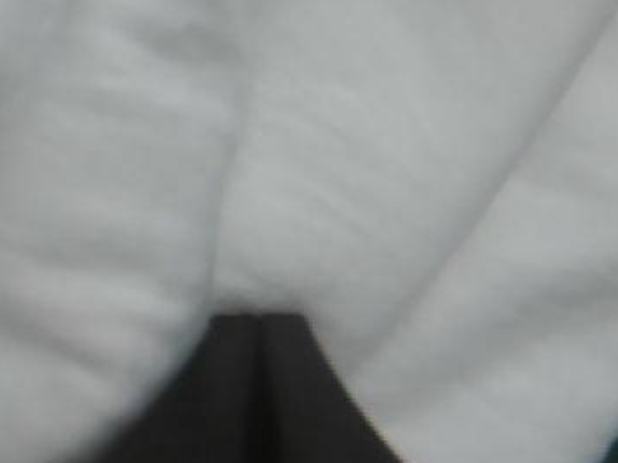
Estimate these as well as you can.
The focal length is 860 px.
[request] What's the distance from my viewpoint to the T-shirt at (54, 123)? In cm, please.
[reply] 10.3 cm
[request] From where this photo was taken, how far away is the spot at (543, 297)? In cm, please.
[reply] 13.6 cm
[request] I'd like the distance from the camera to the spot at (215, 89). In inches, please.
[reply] 4.3 in
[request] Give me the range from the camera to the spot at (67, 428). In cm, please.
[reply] 9.7 cm
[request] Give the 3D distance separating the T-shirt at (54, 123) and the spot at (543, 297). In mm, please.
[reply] 78 mm
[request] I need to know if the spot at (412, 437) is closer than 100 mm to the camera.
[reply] Nope
